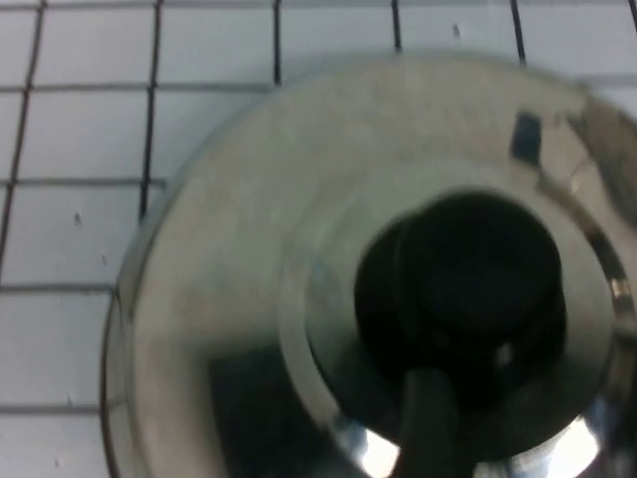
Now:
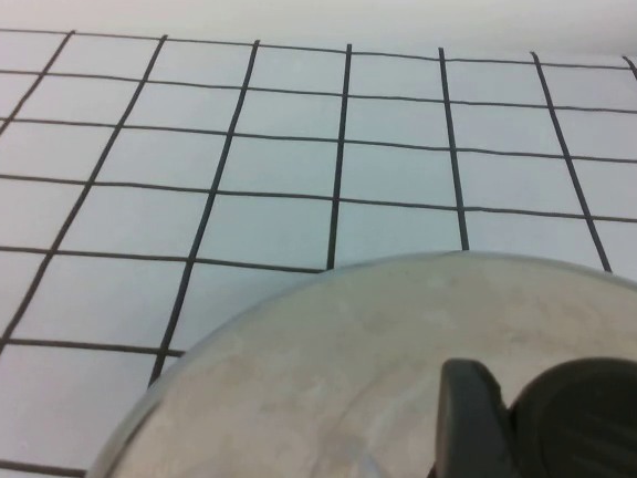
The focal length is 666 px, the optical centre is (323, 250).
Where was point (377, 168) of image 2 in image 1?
out of view
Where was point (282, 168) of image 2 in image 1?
out of view
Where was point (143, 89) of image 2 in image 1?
out of view
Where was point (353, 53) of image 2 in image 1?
out of view
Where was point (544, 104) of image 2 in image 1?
out of view
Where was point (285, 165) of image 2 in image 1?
out of view
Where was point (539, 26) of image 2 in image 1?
out of view
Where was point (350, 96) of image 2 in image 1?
out of view
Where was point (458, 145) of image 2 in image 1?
out of view
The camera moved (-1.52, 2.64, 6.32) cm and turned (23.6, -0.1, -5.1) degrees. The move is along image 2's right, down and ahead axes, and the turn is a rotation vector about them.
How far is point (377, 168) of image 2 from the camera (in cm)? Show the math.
In image 1: out of view, so can't triangulate
Estimated depth ≈ 31.2 cm
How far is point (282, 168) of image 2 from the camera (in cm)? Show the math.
In image 1: out of view, so can't triangulate
Estimated depth ≈ 30.6 cm
